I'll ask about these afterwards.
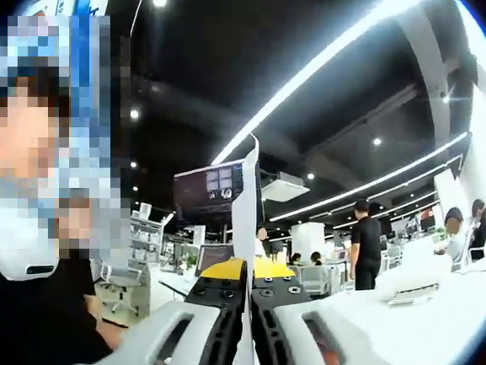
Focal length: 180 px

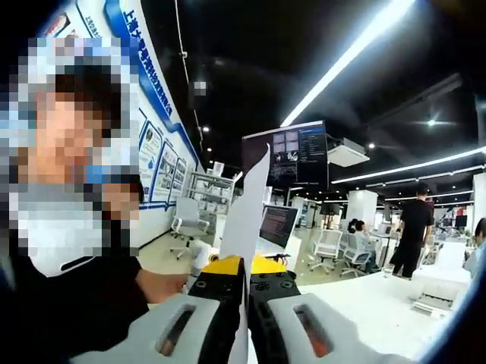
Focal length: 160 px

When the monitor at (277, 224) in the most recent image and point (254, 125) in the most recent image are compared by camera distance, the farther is point (254, 125) in the most recent image.
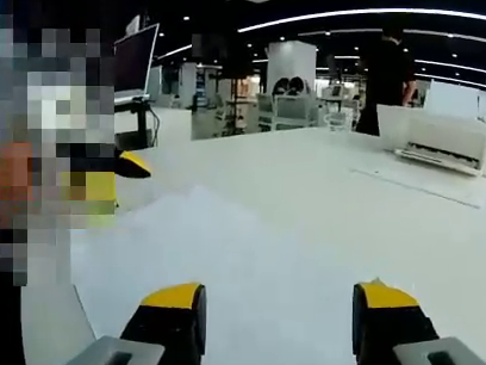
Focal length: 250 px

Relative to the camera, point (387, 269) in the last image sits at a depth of 19 cm.
